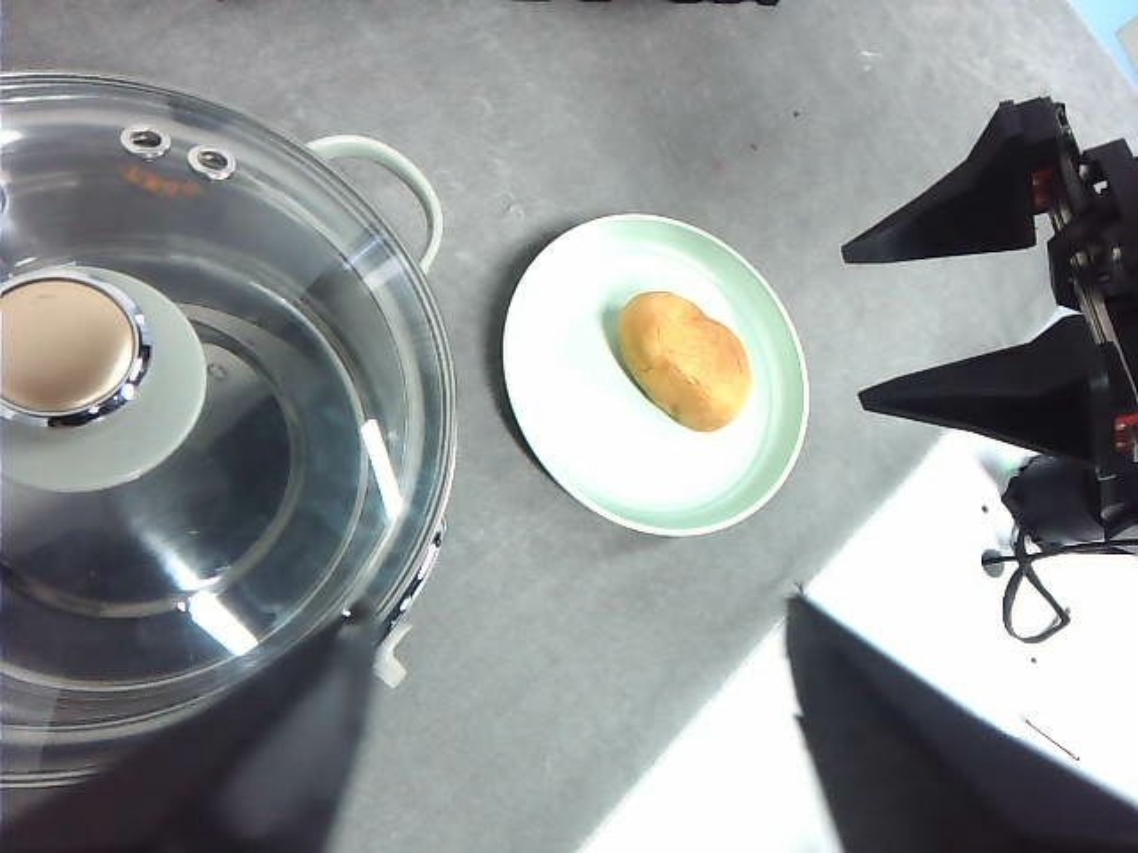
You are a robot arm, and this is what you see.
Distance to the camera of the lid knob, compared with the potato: closer.
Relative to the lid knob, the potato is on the right in the image.
